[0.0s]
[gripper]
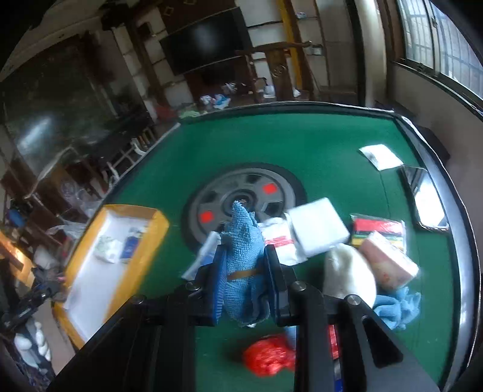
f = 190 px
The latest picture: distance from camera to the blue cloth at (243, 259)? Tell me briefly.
The blue cloth at (243, 259) sits about 111 mm away.
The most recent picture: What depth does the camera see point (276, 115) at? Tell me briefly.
I'd say 555 mm.
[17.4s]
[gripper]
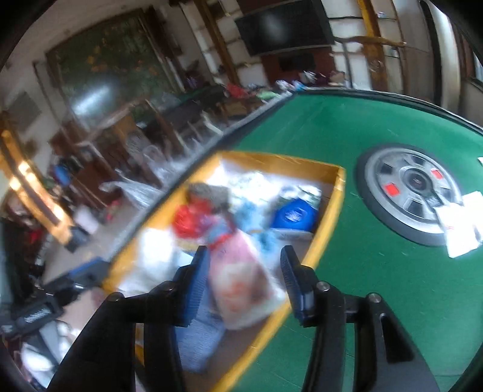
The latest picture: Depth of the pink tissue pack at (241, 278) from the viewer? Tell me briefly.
About 135 mm.
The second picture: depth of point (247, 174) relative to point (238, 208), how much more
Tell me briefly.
by 67 mm
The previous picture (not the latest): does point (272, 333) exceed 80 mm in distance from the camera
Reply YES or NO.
YES.
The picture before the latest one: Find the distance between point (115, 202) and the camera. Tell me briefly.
Point (115, 202) sits about 459 mm away.
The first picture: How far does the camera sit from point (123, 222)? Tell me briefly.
About 382 mm from the camera.
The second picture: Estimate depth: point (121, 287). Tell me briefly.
Around 217 mm.
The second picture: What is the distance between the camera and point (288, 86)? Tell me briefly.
About 2008 mm from the camera.
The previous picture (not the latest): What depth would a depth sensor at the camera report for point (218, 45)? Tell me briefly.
1620 mm.
